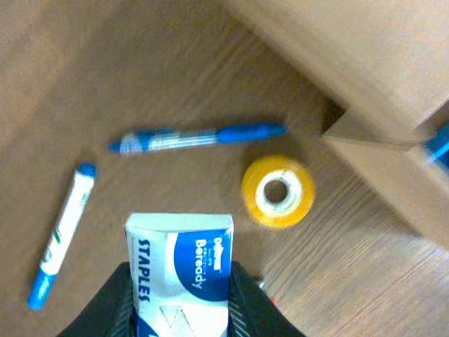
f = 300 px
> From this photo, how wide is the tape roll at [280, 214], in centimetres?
5.6 centimeters
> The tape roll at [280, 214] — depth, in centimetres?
24.2 centimeters
